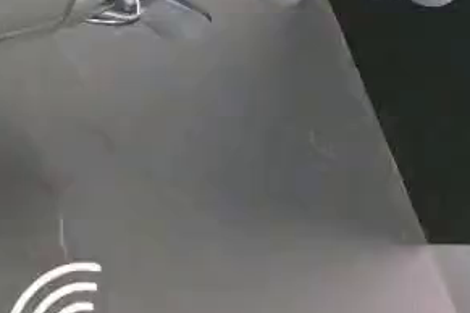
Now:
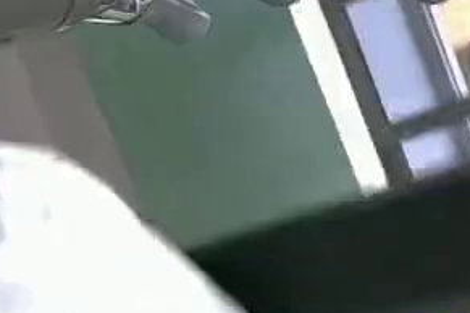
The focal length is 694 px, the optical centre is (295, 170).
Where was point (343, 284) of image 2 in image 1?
out of view
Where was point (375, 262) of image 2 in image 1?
out of view
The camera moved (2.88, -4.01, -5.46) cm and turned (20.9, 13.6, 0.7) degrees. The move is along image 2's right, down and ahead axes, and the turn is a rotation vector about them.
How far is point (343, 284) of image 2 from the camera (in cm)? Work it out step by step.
Same point in image 1: out of view, so can't triangulate
Depth by eye ~ 31.3 cm
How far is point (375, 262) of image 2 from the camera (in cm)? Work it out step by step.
Same point in image 1: out of view, so can't triangulate
Depth by eye ~ 30.4 cm
